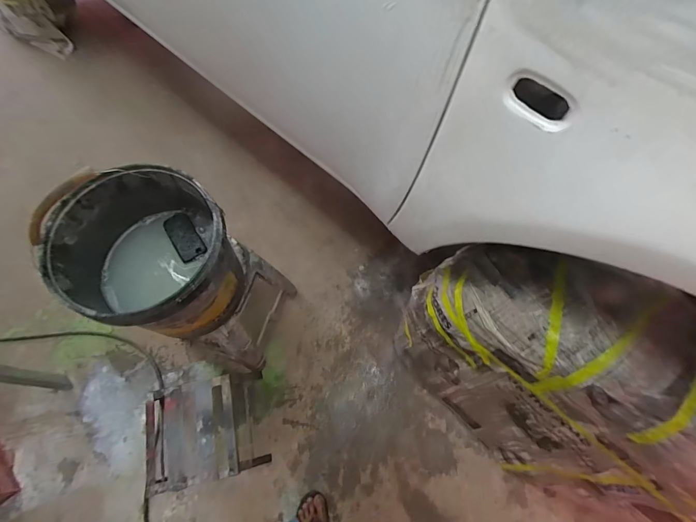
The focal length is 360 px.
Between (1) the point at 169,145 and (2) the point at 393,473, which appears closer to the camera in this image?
(2) the point at 393,473

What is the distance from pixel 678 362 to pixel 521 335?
231mm

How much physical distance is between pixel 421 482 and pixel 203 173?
1460 millimetres

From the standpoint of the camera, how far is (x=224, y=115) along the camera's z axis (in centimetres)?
182.0

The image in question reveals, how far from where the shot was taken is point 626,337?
2.019ft

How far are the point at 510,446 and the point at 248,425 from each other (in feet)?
2.607

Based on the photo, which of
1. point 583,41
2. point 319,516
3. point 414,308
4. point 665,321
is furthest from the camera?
point 319,516

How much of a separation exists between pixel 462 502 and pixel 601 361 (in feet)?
2.724

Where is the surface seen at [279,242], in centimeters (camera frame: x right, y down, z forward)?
(-26.7, -7.3, 141.0)

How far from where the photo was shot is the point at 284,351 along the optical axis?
1341 millimetres

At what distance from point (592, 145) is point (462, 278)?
0.462m

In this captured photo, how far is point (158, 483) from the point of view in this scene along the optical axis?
0.924 m

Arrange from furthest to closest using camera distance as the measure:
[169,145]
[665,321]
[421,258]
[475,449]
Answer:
[169,145] → [421,258] → [475,449] → [665,321]

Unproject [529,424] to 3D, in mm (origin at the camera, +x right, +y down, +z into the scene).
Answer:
(441, 397, 881)

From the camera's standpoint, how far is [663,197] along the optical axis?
388mm

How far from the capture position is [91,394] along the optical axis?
105.6cm

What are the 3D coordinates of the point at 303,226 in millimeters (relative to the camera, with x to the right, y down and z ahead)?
(-184, -144, 1491)

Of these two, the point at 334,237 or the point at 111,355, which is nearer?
the point at 111,355

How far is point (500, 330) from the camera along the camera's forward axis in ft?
2.358

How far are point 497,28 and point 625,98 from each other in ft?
0.503

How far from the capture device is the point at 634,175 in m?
0.396

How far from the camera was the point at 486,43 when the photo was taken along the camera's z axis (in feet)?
1.393
